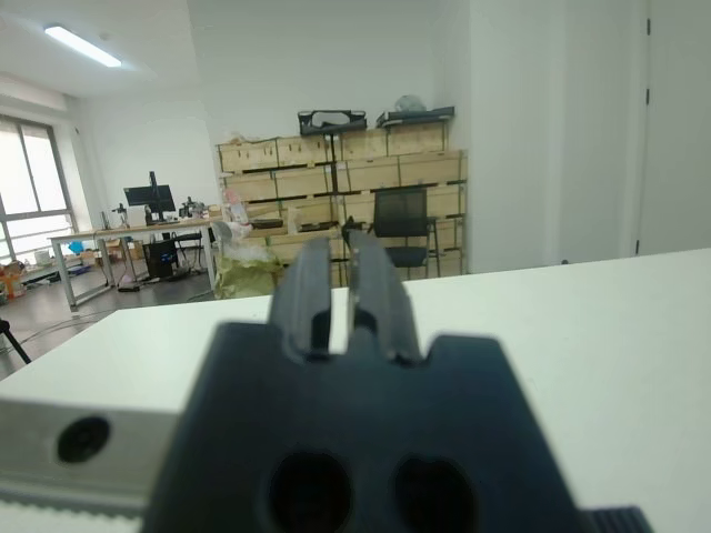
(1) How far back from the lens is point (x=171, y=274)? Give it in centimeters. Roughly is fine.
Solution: about 391cm
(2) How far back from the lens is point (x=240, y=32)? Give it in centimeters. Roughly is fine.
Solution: about 281cm
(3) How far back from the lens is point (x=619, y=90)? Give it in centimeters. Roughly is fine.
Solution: about 231cm
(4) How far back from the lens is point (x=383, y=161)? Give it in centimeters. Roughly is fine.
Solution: about 273cm
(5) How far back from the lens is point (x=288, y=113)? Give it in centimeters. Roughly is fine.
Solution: about 297cm
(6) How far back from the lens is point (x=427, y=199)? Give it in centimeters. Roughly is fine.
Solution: about 255cm
